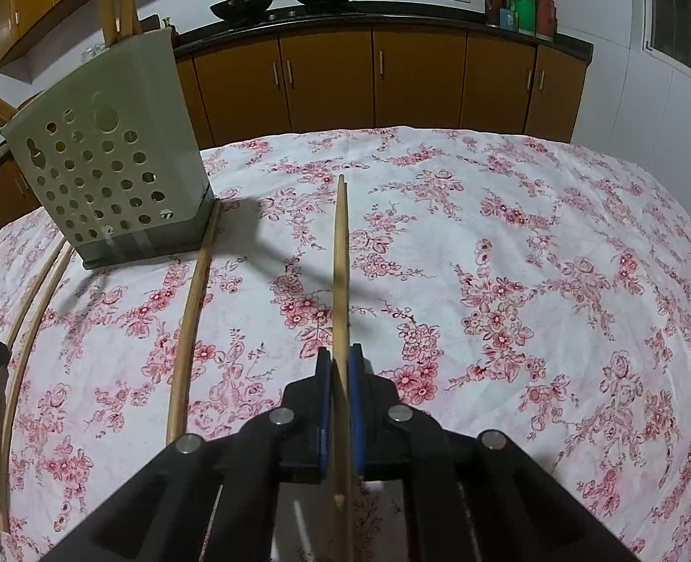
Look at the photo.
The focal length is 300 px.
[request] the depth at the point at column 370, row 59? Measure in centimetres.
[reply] 102.3 centimetres
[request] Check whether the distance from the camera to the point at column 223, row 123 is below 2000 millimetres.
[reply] Yep
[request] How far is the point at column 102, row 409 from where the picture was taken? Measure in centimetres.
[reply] 11.3 centimetres
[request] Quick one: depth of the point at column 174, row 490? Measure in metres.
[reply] 0.046 metres
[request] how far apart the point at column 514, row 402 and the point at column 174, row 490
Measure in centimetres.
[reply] 13.1 centimetres
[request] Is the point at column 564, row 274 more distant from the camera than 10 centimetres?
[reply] Yep
